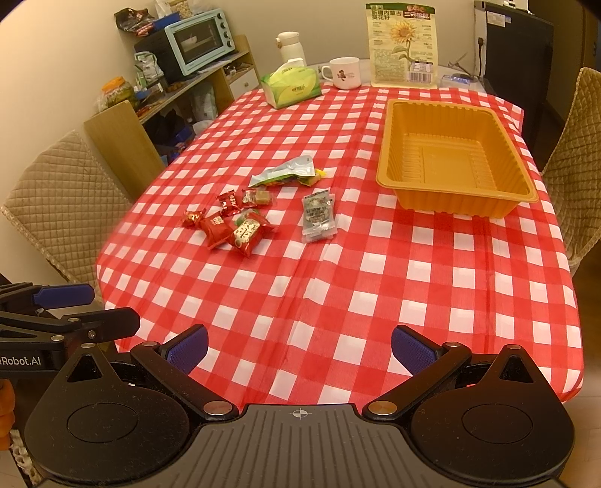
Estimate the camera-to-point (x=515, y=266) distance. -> ~282 millimetres
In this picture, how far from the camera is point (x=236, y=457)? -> ~42 millimetres
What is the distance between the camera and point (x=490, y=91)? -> ~590 millimetres
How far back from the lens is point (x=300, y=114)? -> ~624 millimetres
